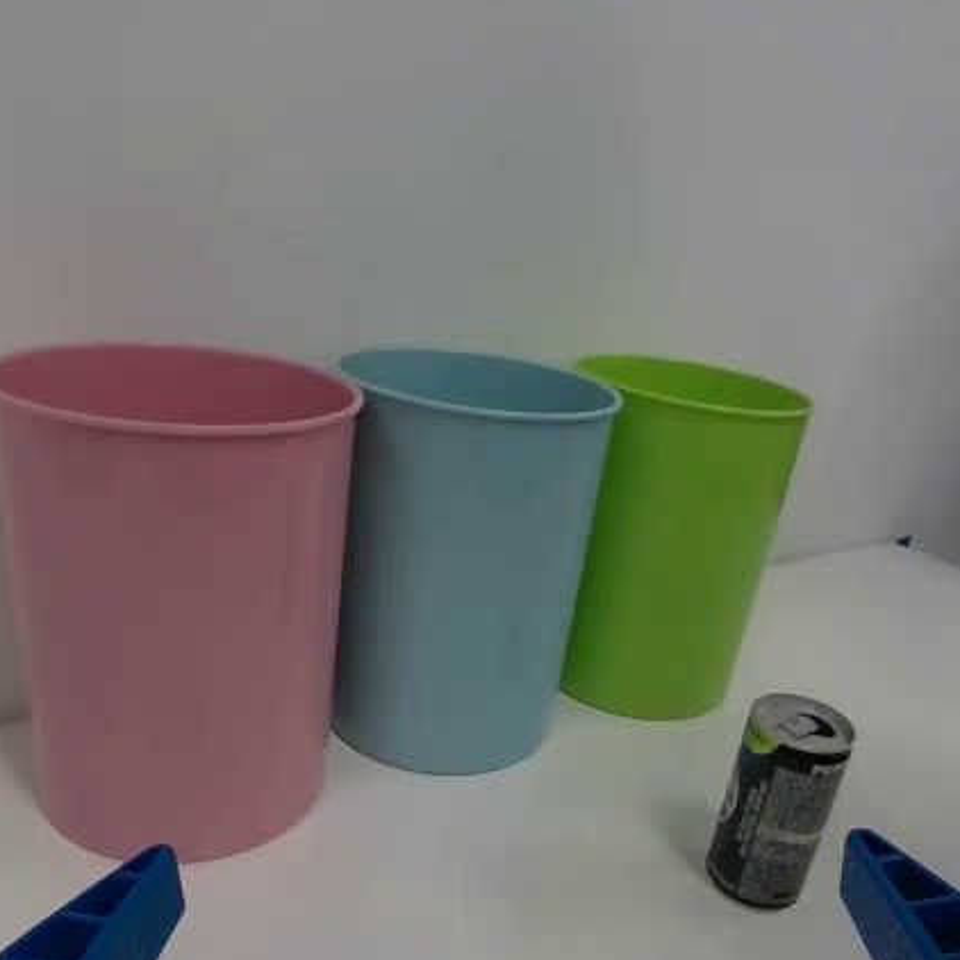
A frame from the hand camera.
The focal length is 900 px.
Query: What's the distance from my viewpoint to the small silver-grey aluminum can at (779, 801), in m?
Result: It's roughly 0.43 metres from the lens.
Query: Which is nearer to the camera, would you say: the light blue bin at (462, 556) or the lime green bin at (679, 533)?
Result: Closer: the light blue bin
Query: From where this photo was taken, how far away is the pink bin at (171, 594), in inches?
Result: I'd say 15 inches.
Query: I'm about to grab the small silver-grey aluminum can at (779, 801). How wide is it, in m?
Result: It's about 0.05 metres across.
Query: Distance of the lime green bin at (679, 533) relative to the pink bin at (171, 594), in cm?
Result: approx 31 centimetres
